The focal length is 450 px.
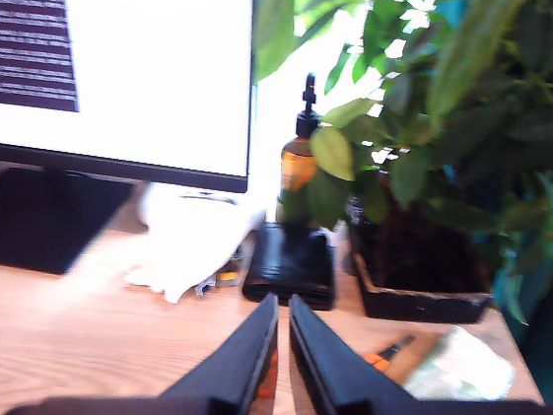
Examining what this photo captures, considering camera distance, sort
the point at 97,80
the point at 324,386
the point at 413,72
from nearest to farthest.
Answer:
the point at 324,386, the point at 413,72, the point at 97,80

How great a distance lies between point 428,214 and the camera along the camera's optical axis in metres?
0.404

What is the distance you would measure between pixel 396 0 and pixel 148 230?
0.373 meters

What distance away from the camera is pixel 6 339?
40.4cm

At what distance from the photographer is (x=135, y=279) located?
47.1 cm

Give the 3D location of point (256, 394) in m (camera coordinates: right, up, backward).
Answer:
(-0.004, -0.037, -0.089)

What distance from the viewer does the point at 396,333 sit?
1.432ft

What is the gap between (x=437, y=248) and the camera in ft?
1.647

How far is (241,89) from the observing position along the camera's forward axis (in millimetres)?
379

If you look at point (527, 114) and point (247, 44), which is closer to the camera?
point (527, 114)

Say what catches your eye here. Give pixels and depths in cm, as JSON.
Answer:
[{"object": "black case", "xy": [290, 263], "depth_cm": 47.5}, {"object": "amber bottle", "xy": [298, 158], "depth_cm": 49.5}]

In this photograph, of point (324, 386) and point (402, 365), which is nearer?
point (324, 386)

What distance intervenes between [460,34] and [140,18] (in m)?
0.273

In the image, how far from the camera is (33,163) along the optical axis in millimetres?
446

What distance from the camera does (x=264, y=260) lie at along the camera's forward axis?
0.477 metres

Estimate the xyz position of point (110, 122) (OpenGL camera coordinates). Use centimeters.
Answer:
(-15.1, 7.8, -41.2)

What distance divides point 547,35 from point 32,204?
0.569 m

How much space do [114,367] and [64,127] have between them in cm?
22.3
